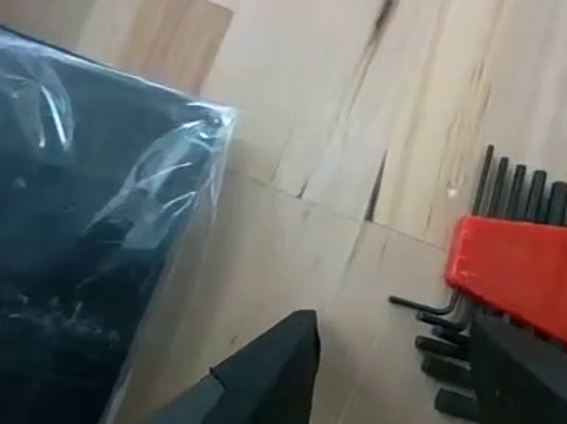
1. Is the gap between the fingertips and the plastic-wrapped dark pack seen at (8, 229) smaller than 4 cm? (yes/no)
no
